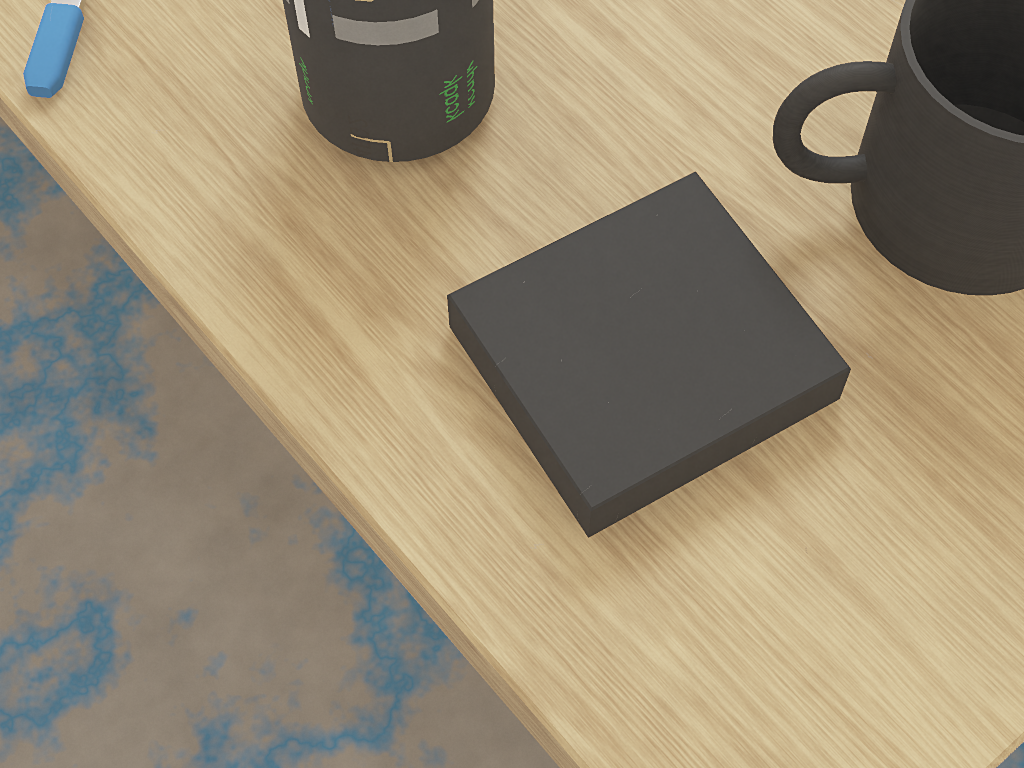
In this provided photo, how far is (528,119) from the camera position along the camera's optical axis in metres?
0.619

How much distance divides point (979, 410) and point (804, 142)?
127 mm

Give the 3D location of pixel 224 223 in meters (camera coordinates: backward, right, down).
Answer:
(-0.597, -0.108, -0.060)

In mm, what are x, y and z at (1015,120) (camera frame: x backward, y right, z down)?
(-613, 194, -102)

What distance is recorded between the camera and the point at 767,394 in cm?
53.4

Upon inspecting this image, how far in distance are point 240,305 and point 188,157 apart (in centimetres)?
7.1

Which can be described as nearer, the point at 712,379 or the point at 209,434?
the point at 712,379

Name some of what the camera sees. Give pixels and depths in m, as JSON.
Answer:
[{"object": "mug", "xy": [930, 151], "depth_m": 0.528}]

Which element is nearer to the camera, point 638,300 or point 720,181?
point 638,300

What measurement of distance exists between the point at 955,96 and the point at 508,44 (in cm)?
17.6

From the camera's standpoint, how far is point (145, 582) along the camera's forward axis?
1.200m

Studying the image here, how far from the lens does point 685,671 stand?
1.684 ft

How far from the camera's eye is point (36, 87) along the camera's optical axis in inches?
24.34

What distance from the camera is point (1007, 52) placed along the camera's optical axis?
587mm

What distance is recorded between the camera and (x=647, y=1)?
0.647 m

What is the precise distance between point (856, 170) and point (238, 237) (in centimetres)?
22.9

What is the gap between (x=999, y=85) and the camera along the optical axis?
60.3cm
